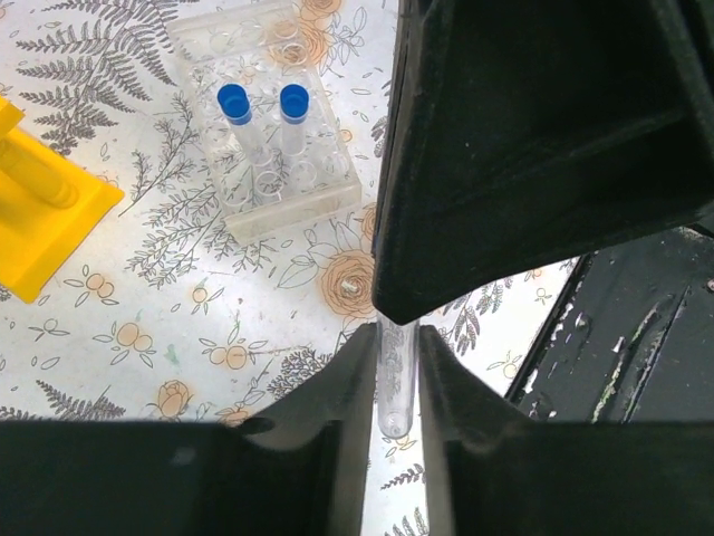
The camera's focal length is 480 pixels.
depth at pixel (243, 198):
299 millimeters
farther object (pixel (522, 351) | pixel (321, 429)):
pixel (522, 351)
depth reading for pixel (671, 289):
282 millimeters
